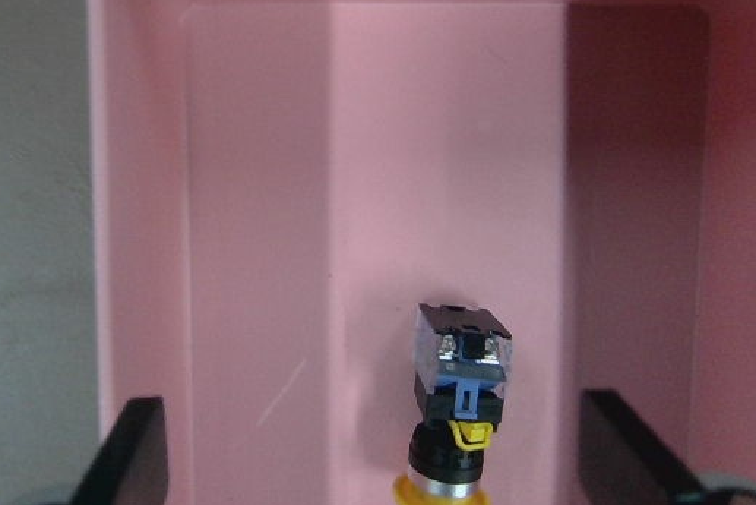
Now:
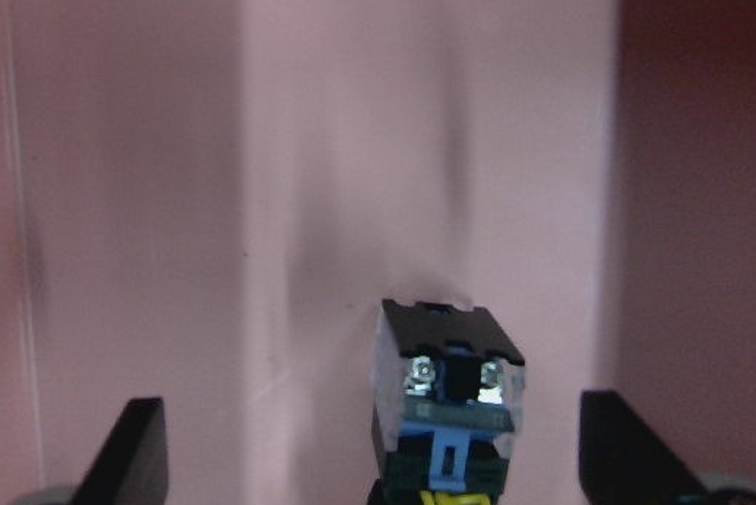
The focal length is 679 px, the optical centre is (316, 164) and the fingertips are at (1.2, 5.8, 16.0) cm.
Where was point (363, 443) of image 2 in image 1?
[407, 401]
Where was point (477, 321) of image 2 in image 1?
[482, 315]
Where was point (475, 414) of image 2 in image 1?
[482, 370]
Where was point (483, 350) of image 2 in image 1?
[486, 330]
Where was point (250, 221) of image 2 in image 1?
[334, 254]
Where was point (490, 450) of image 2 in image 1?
[491, 394]
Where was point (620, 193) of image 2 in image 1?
[572, 235]
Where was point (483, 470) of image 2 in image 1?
[487, 406]
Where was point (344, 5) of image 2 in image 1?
[395, 118]
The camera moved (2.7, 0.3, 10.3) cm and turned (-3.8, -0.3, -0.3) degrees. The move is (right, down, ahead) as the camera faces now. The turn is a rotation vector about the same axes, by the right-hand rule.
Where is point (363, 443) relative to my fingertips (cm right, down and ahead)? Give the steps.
Same point in image 1: (407, 401)
Lens distortion: small
With the camera's turn undone = (407, 401) rotated by (3.8, 0.3, 0.3) degrees = (408, 352)
Shift in y = 352 - 443 = -91 px
Pixels from centre = 352 - 164 = 188 px
Depth = (focal length × move down - pixels from centre × move ahead) / shift = (679 × 0.3 - 188 × 10.3) / (-91) = (203.7 - 1936.4) / (-91) = -1732.7 / (-91) = 19.0 cm
Right of the camera = (x - centre x) × depth / focal length = (363 - 316) × 19.0 / 679 = 1.3 cm
Down from the camera = (y - centre y) × depth / focal length = (443 - 164) × 19.0 / 679 = 7.8 cm
Offset = (right, down, depth) - fingertips = (1.3, 7.8, 19.0) - (1.2, 5.8, 16.0) = (0.1, 2.0, 3.0) cm
Between the fingers? no
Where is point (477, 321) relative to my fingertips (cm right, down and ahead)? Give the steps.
Same point in image 1: (482, 315)
Lens distortion: small
With the camera's turn undone = (482, 315) rotated by (3.8, 0.3, 0.3) degrees = (483, 269)
Shift in y = 269 - 321 = -52 px
Pixels from centre = 269 - 164 = 105 px
Depth = (focal length × move down - pixels from centre × move ahead) / shift = (679 × 0.3 - 105 × 10.3) / (-52) = (203.7 - 1081.5) / (-52) = -877.8 / (-52) = 16.9 cm
Right of the camera = (x - centre x) × depth / focal length = (477 - 316) × 16.9 / 679 = 4.0 cm
Down from the camera = (y - centre y) × depth / focal length = (321 - 164) × 16.9 / 679 = 3.9 cm
Offset = (right, down, depth) - fingertips = (4.0, 3.9, 16.9) - (1.2, 5.8, 16.0) = (2.8, -1.9, 0.9) cm
Between the fingers? maybe
